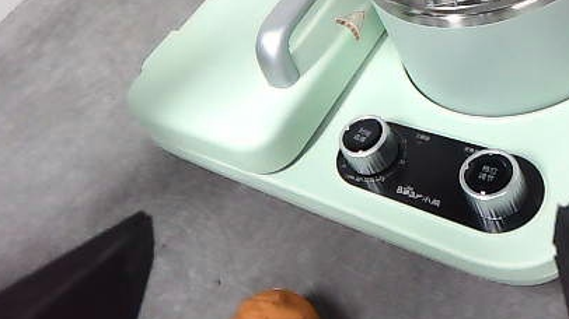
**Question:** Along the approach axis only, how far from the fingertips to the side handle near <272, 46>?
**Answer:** 11.3 in

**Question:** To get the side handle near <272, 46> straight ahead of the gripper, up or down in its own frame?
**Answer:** down

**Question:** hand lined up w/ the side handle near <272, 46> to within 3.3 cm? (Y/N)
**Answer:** N

